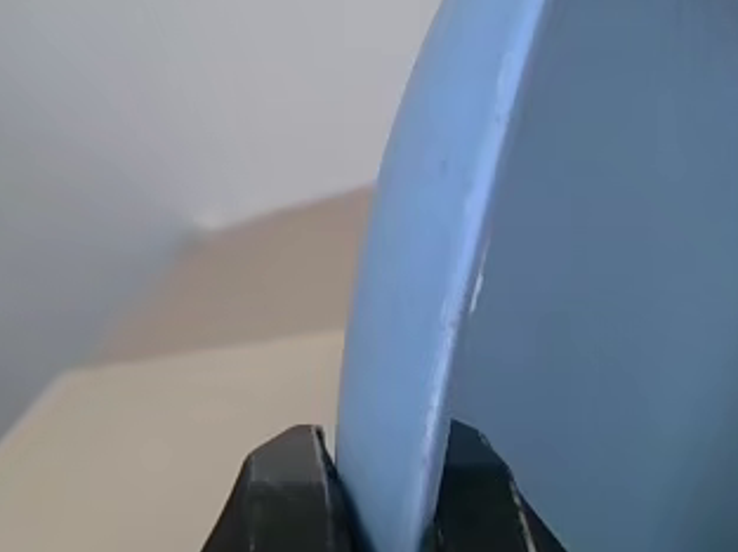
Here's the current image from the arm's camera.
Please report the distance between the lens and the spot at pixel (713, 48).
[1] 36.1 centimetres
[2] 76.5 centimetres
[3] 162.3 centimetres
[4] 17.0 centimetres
[4]
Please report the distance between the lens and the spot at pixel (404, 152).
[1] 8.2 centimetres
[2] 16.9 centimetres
[1]
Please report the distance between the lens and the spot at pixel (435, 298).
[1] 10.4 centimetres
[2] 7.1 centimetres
[2]
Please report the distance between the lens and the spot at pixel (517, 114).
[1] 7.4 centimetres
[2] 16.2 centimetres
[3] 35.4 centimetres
[1]
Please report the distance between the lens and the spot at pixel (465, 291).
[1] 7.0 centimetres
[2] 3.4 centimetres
[1]
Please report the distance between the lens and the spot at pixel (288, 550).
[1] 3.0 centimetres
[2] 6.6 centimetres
[2]
